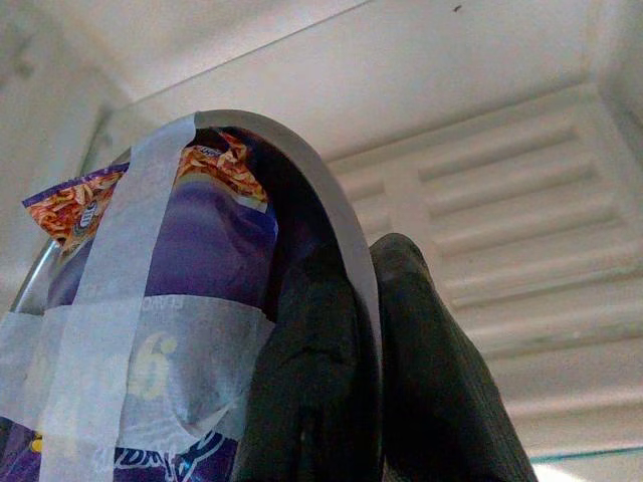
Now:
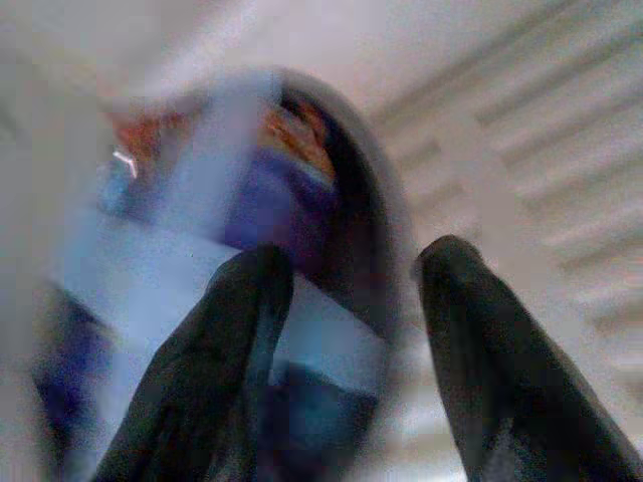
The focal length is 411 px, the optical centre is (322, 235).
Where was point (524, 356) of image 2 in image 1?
on the gripper
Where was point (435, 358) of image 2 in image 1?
on the gripper
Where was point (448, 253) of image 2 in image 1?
on the gripper
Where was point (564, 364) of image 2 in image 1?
on the gripper
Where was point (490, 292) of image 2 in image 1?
on the gripper
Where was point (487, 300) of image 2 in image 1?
on the gripper
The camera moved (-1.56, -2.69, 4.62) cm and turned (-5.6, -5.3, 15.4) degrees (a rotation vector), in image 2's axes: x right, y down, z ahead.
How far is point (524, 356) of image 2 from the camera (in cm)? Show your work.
Match in image 1: it moves with the camera, so can't triangulate
Depth ≈ 6.0 cm
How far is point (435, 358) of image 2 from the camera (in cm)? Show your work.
Match in image 1: it moves with the camera, so can't triangulate
Depth ≈ 8.9 cm
